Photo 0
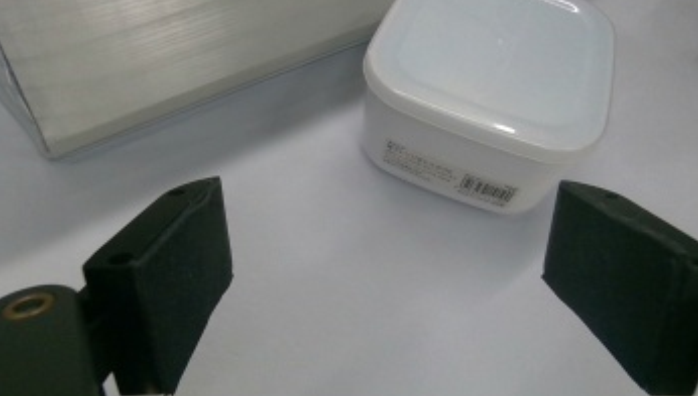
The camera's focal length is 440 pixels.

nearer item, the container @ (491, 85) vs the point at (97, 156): The container @ (491, 85).
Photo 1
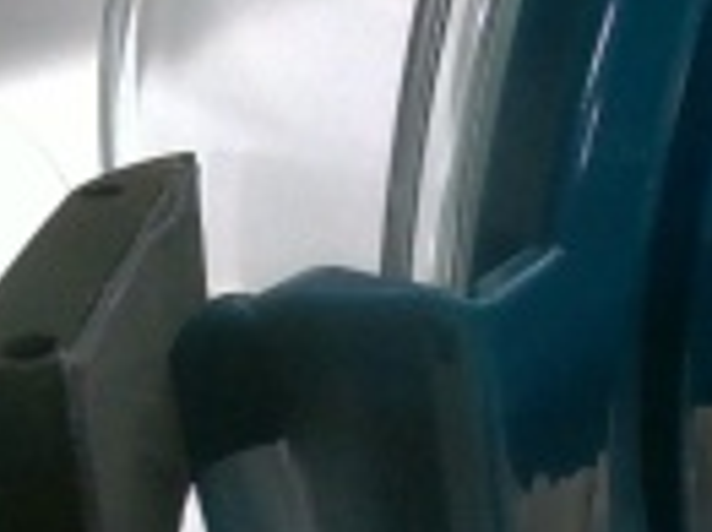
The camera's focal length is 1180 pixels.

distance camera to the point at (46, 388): 7.5 cm.
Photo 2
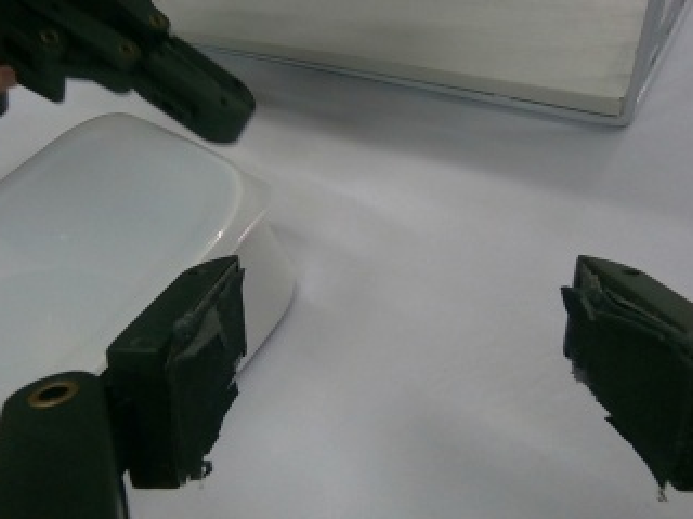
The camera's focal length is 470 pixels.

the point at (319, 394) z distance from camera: 18.1 cm.
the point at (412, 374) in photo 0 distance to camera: 18.6 cm.
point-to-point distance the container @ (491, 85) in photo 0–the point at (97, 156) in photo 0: 20.2 cm.
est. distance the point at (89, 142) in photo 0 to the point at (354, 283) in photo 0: 15.5 cm.
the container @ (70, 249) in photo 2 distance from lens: 17.5 cm.
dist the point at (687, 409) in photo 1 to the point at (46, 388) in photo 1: 5.1 cm.
